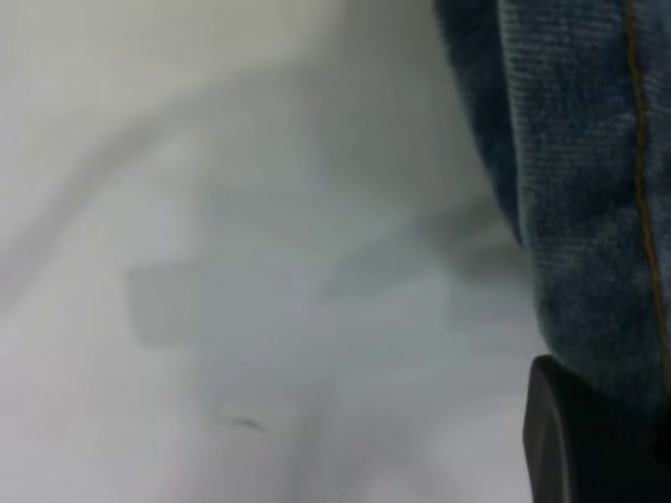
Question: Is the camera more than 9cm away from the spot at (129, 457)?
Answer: yes

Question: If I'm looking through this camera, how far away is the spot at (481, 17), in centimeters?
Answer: 12.0cm

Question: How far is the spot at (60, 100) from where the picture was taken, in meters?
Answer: 0.131m

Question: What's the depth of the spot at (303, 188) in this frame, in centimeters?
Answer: 13.6cm

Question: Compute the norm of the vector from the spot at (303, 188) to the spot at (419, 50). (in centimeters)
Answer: 3.6cm

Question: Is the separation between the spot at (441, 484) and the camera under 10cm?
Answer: no

